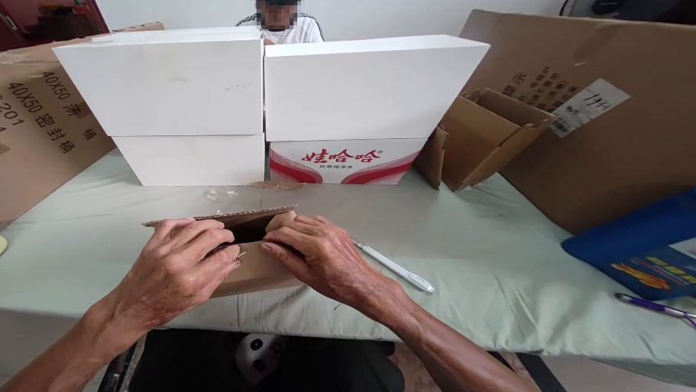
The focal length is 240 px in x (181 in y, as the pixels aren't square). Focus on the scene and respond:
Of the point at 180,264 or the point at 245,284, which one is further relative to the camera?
the point at 245,284

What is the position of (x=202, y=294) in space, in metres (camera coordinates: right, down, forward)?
(-0.137, 0.130, 0.223)

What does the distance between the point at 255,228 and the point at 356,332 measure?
10.54 inches

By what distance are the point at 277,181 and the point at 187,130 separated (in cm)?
29.9

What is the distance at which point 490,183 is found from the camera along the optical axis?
81.7 cm

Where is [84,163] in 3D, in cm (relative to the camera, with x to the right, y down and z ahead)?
(-79.0, -11.2, 50.6)

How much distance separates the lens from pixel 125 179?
523mm

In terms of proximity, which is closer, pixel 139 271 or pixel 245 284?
pixel 139 271

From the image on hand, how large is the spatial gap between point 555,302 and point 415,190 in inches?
12.56

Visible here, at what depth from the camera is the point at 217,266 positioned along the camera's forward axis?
0.722ft

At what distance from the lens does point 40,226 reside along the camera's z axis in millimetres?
365

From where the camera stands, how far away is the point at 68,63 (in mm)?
222

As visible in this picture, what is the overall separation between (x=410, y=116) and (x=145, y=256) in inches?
21.22

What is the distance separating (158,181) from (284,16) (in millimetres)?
1036

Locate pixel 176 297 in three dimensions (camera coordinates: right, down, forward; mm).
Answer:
(-141, 118, 187)

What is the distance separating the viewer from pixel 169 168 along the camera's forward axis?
0.499m

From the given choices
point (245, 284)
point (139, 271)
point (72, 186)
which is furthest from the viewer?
point (72, 186)

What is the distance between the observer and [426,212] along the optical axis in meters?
0.701

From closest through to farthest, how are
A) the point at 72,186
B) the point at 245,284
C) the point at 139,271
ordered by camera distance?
the point at 139,271
the point at 245,284
the point at 72,186

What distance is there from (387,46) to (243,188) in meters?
0.488

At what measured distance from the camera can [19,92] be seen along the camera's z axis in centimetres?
27.2

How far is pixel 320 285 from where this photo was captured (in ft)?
0.906

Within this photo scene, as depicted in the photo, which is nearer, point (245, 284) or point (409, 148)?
point (245, 284)
